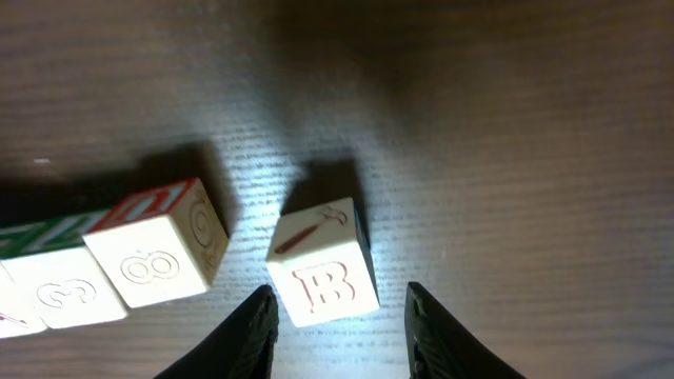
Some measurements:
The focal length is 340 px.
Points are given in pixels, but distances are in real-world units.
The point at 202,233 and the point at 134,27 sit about 2.7 inches from each other.
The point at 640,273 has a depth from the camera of 5.8 inches.
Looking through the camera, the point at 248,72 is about 4.4 inches away.
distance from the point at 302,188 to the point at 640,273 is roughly 5.9 inches
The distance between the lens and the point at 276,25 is 4.2 inches.
